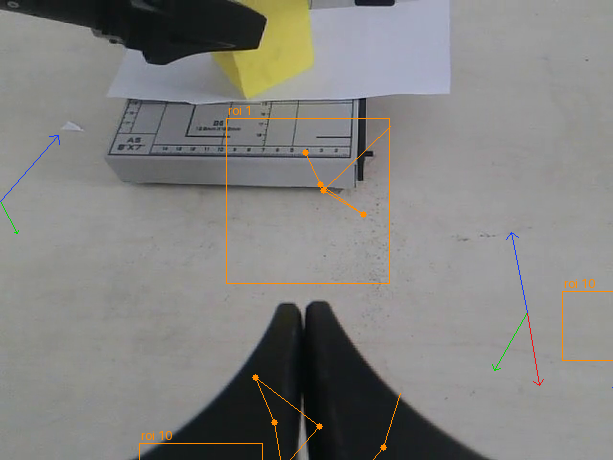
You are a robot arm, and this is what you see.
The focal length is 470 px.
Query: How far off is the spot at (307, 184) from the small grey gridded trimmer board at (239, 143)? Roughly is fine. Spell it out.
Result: Fifty-seven millimetres.
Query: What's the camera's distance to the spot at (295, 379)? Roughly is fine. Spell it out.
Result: Eighty-three millimetres.
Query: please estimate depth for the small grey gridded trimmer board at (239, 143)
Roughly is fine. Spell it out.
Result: Three hundred thirty millimetres.
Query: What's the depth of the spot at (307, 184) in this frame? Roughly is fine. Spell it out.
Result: Three hundred thirty-eight millimetres.
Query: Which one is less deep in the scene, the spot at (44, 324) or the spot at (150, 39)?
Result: The spot at (150, 39).
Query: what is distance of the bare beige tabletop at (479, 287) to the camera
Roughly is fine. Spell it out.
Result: Two hundred ninety-five millimetres.
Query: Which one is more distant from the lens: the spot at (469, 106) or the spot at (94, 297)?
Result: The spot at (469, 106).
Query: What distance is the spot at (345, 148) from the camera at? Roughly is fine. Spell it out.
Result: Three hundred sixteen millimetres.
